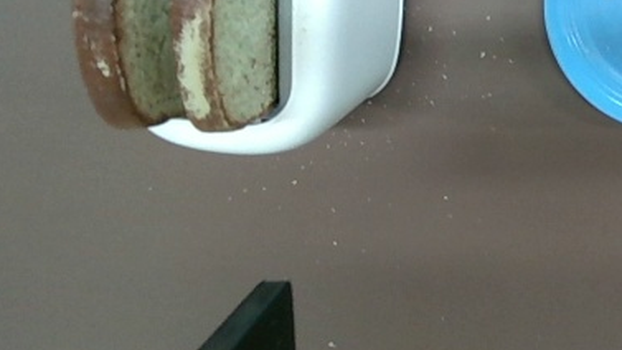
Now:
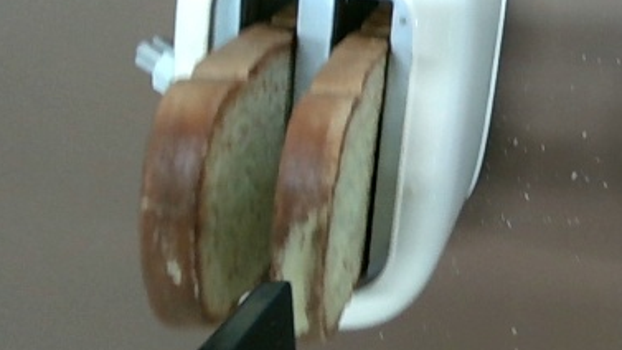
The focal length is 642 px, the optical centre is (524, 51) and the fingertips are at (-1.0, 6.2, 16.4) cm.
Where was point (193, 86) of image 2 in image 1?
out of view
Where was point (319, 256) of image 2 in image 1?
[206, 44]
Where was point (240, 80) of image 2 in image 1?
out of view
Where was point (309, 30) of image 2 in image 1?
out of view
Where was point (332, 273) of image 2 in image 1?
[229, 74]
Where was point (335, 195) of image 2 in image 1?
[218, 3]
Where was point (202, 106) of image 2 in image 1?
out of view
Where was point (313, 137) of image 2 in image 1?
out of view
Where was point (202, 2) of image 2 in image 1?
out of view
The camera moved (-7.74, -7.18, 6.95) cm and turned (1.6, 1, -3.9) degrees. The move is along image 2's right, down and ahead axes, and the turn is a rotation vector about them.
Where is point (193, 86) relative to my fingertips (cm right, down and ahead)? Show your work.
Match in image 1: out of view, so can't triangulate
Depth ≈ 21.8 cm
Right of the camera = (x - centre x) × depth / focal length = (193 - 524) × 21.8 / 642 = -11.2 cm
Down from the camera = (y - centre y) × depth / focal length = (86 - 51) × 21.8 / 642 = 1.2 cm
Offset = (right, down, depth) - fingertips = (-11.2, 1.2, 21.8) - (-1.0, 6.2, 16.4) = (-10.2, -5.0, 5.4) cm
Between the fingers? no
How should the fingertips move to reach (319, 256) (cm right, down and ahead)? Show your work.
Match in image 1: (206, 44)
Lens distortion: small
Corrected for the turn = (206, 44) rotated by (-1.6, -1, 3.9) degrees = (193, 40)
Shift in y = 40 - 256 = -216 px
Pixels from centre = 40 - 51 = -11 px
Depth = (focal length × move down - pixels from centre × move ahead) / shift = (642 × (-7.18) - (-11) × 6.95) / (-216) = (-4609.56 - (-76.45)) / (-216) = -4533.11 / (-216) = 21.0 cm
Right of the camera = (x - centre x) × depth / focal length = (319 - 524) × 21.0 / 642 = -6.7 cm
Down from the camera = (y - centre y) × depth / focal length = (256 - 51) × 21.0 / 642 = 6.7 cm
Offset = (right, down, depth) - fingertips = (-6.7, 6.7, 21.0) - (-1.0, 6.2, 16.4) = (-5.7, 0.5, 4.6) cm
Between the fingers? no
